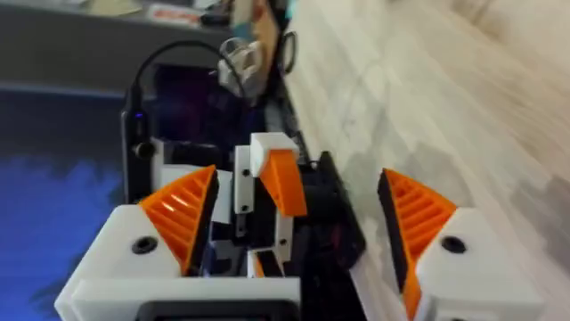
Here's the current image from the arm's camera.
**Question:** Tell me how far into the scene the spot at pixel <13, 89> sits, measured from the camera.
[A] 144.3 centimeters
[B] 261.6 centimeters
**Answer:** [B]

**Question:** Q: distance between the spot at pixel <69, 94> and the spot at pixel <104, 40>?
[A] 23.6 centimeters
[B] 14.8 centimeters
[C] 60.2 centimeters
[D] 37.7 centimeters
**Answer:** [C]

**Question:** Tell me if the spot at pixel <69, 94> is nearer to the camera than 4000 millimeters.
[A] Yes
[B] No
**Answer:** [A]

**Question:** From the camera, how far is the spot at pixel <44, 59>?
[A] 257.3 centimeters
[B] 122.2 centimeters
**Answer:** [A]

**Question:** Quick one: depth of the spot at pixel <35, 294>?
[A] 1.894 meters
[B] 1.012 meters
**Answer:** [A]

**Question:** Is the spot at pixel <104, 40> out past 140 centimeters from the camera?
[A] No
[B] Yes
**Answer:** [B]

